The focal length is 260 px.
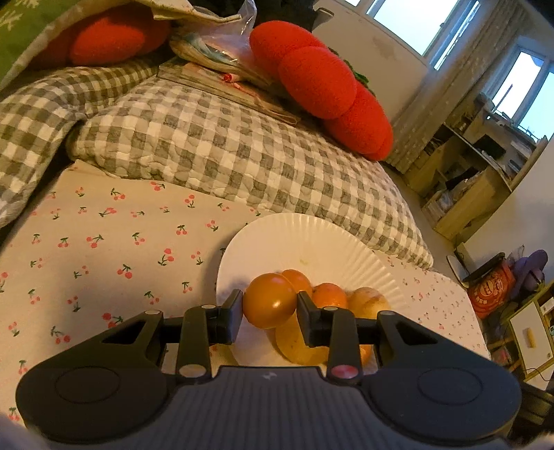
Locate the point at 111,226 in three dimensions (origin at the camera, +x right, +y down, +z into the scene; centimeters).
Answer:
(-14.7, -1.0, 20.9)

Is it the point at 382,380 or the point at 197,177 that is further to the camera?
the point at 197,177

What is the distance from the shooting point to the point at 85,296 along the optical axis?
16.1cm

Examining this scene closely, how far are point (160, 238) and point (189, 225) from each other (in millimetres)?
34

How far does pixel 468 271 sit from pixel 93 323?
2.09 m

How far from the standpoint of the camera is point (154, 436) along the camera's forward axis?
1.41 inches

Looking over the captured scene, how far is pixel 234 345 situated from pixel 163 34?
0.52 meters

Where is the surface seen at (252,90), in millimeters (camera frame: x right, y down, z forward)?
(-30, -261, 407)

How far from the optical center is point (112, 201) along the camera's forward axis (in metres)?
0.23

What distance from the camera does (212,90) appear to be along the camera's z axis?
0.34m

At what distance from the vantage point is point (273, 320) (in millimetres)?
139

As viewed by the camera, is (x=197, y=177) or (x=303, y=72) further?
(x=303, y=72)

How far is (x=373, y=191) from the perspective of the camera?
37.1cm

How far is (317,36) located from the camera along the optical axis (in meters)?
1.58

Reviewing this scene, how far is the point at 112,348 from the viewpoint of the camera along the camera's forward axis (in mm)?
63

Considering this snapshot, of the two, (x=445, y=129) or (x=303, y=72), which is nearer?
(x=303, y=72)

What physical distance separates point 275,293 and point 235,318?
0.03 metres

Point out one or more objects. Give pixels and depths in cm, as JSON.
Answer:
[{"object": "red tomato-shaped cushion", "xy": [322, 83], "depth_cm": 32.5}, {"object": "pale yellow fruit", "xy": [369, 301], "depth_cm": 21.1}, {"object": "white paper plate", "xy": [277, 239], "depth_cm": 24.9}, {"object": "grey checked quilt", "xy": [225, 149], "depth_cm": 27.6}, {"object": "smooth orange fruit", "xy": [269, 305], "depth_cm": 13.8}]
